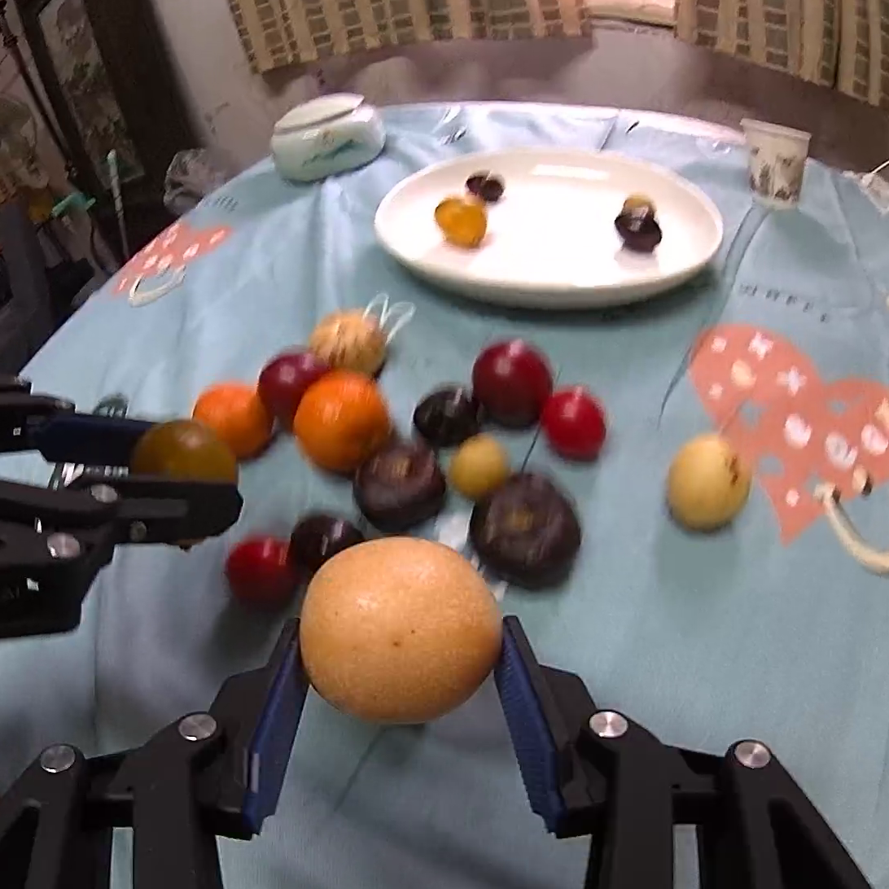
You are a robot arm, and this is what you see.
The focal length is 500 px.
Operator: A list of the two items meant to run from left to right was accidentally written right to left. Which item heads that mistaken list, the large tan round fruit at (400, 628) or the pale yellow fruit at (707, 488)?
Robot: the pale yellow fruit
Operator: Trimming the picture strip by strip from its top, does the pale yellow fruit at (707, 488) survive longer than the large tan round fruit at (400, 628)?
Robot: no
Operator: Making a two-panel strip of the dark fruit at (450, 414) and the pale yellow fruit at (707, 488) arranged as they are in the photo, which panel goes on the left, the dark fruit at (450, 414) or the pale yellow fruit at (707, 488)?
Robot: the dark fruit
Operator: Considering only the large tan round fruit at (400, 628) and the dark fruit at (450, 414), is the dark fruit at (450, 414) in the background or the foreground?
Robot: the background
